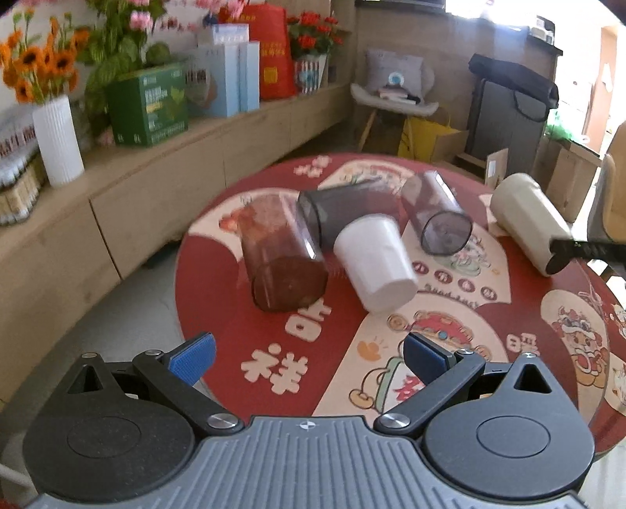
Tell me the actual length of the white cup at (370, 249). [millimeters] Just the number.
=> 84
